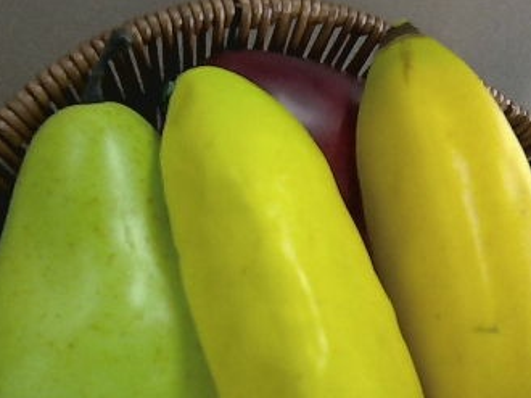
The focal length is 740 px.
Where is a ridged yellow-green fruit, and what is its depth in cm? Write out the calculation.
Position in the image: (312, 371)
Edge pixels: (211, 369), (397, 324)
Apparent span = √((397 − 211)² + (369 − 324)²) = 191 px
Actual span ≈ 4.0 cm
Distance from the camera = focal length × actual span ÷ apparent span = 740 × 4.0 ÷ 191 = 15.5 cm
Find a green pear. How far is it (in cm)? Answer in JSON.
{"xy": [84, 371], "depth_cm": 16.0}
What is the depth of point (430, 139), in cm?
17.0
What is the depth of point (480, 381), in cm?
15.4
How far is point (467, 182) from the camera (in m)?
0.17
